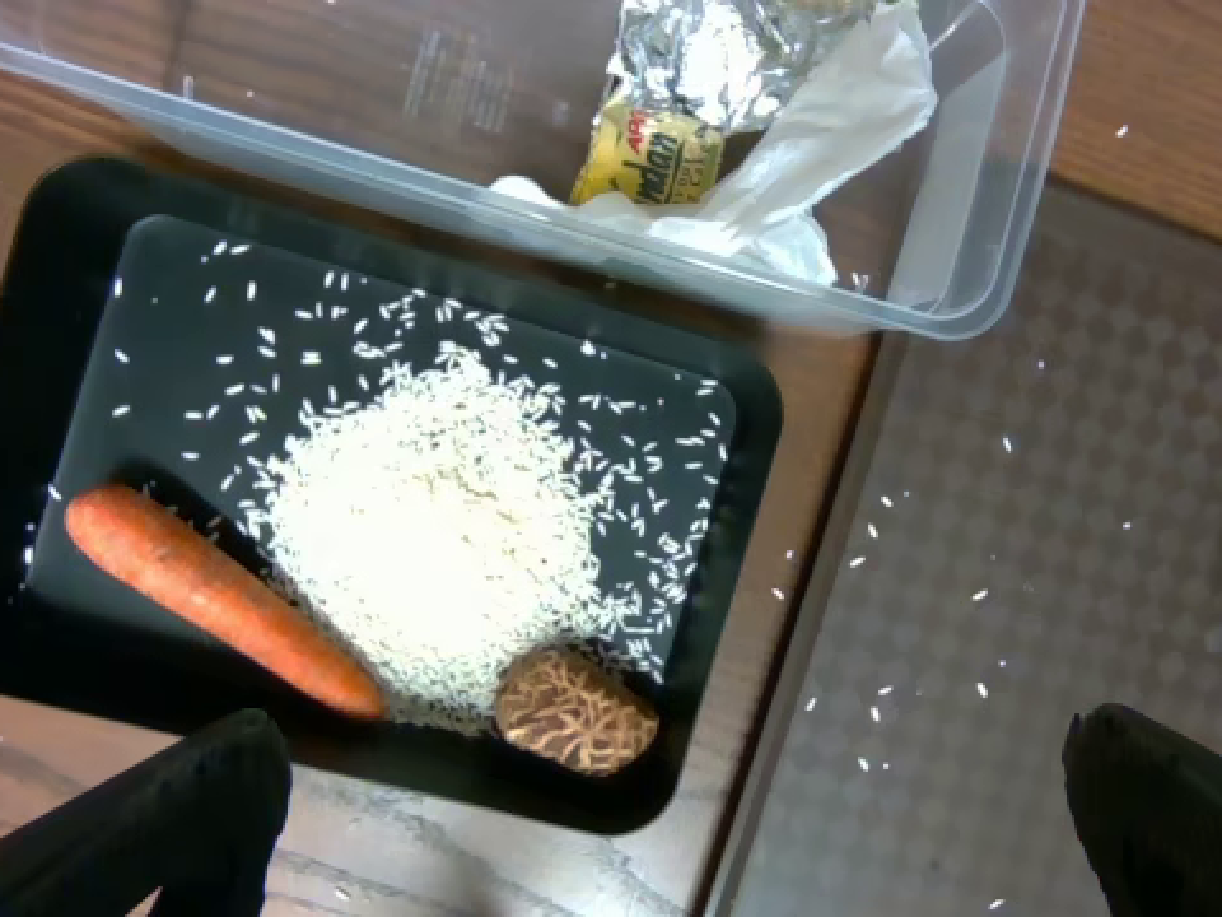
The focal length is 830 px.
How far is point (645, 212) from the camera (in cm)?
29.8
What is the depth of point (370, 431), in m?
0.328
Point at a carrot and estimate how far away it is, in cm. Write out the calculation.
Location: (146, 548)
Endpoints: (74, 500), (386, 708)
Apparent size = √((386 − 74)² + (708 − 500)²) = 375 px
Physical size ≈ 13.5 cm
Depth = focal length × physical size / apparent size = 830 × 13.5 / 375 = 29.9 cm
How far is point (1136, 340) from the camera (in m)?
0.362
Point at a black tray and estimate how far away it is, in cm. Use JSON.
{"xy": [31, 627], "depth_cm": 31.7}
